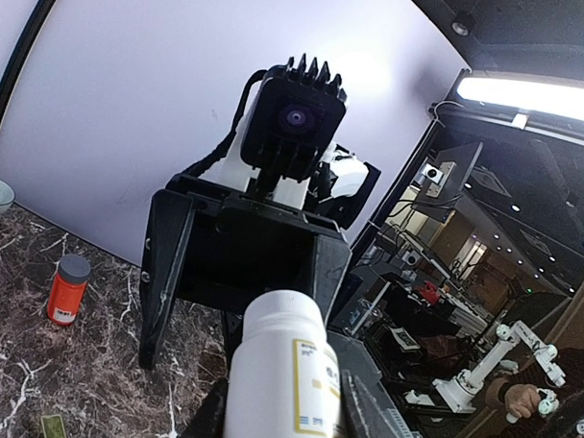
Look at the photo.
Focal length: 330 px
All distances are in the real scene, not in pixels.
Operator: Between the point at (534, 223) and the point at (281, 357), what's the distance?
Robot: 576.3 cm.
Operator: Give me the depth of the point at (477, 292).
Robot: 484.2 cm.
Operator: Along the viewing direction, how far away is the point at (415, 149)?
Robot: 86.3 cm.
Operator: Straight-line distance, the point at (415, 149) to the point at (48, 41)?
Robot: 97.7 cm.
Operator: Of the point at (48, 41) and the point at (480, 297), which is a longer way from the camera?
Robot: The point at (480, 297).
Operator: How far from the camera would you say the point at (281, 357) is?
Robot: 8.2 cm.
